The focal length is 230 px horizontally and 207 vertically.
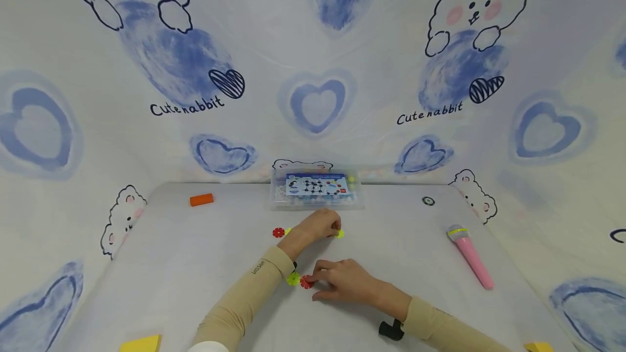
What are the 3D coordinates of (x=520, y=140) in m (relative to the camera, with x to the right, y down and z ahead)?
(0.511, -0.098, 0.562)

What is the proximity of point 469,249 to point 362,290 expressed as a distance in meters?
0.351

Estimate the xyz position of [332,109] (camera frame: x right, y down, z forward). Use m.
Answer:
(0.042, -0.178, 0.545)

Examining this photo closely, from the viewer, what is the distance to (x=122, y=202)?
0.562 m

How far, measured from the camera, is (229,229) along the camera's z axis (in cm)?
61.0

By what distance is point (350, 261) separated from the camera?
492 mm

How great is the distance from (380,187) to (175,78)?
645 millimetres

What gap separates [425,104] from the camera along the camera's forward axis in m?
0.606

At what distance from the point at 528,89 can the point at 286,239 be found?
686mm

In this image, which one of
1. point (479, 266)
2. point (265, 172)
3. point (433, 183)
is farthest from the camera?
point (433, 183)

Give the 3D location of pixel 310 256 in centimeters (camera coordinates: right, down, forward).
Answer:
(-1.1, 22.2, 56.1)

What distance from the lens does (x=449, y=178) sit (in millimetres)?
814

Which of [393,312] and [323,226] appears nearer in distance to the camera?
[393,312]

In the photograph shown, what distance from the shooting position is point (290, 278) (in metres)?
0.521

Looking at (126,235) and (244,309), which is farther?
(126,235)

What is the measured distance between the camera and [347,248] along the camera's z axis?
23.48 inches

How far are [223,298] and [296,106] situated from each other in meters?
0.429

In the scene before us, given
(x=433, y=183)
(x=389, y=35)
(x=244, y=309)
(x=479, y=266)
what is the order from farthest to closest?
(x=433, y=183) → (x=479, y=266) → (x=389, y=35) → (x=244, y=309)

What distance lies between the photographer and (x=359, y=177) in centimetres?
75.7

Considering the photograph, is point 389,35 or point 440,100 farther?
point 440,100

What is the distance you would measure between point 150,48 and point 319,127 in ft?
1.191

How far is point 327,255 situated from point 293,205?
0.190 metres

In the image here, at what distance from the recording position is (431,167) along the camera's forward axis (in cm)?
78.8
